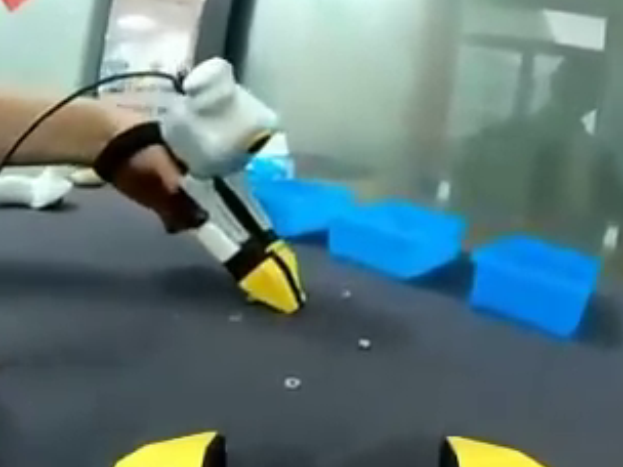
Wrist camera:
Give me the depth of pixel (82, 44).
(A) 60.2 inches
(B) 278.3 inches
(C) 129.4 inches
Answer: (A)
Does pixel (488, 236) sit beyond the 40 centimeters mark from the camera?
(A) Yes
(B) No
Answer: (A)
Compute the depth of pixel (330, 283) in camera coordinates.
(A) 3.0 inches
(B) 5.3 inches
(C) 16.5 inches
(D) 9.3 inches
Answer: (C)
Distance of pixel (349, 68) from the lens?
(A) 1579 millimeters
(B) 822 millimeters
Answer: (B)
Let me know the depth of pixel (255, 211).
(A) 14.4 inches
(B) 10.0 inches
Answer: (A)
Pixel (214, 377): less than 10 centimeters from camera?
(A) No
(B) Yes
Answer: (A)
